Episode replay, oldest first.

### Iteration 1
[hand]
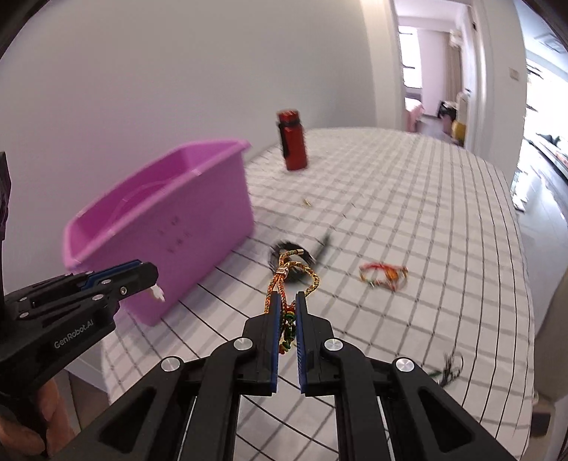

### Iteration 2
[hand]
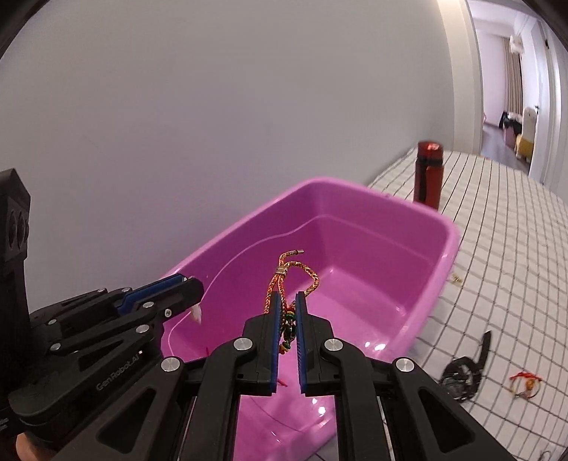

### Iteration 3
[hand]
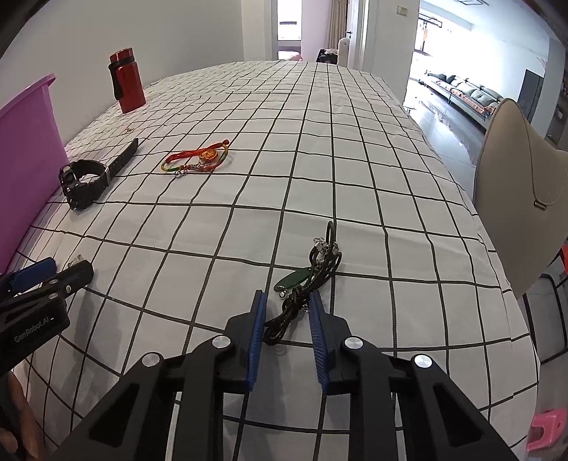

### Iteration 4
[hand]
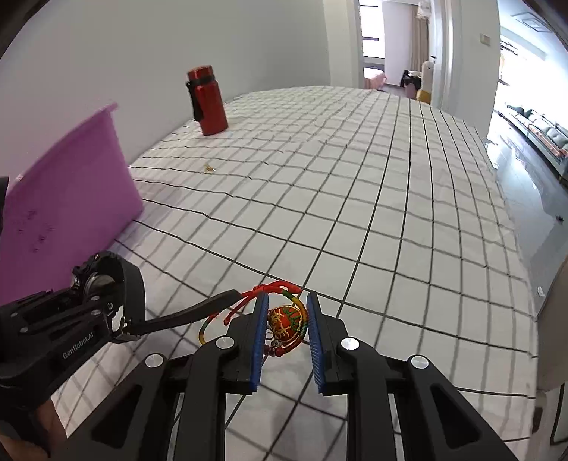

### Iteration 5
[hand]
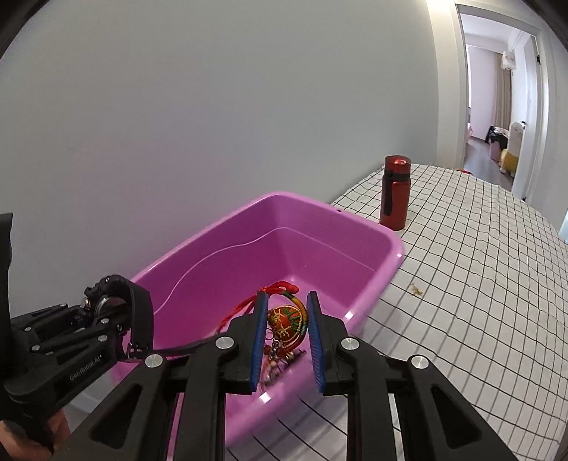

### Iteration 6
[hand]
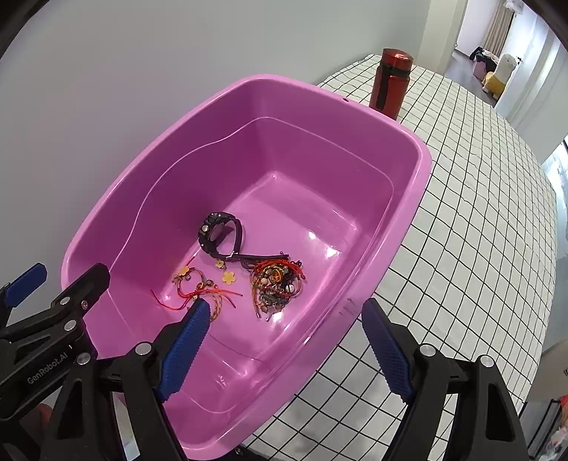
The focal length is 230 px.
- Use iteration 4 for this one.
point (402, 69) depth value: 3.52 m
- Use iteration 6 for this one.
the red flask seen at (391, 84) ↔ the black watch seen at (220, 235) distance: 0.44 m
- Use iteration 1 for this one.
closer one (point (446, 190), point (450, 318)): point (450, 318)
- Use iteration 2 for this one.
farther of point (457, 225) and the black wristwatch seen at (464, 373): point (457, 225)
